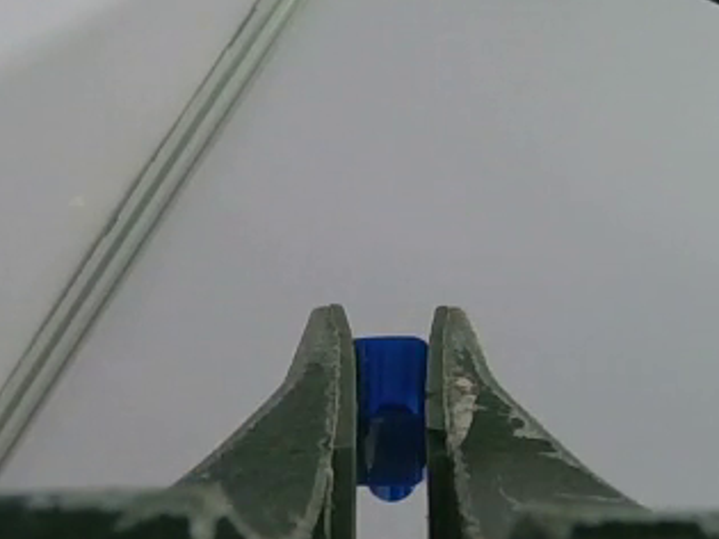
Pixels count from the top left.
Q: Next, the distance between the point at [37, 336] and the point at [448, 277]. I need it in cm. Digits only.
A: 39.9
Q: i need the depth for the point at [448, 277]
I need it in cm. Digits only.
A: 83.2
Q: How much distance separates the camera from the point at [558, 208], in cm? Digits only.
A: 82.2
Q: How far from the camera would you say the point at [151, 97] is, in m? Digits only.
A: 0.831
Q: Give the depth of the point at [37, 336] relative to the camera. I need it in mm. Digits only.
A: 880
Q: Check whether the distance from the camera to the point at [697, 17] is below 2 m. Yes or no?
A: Yes
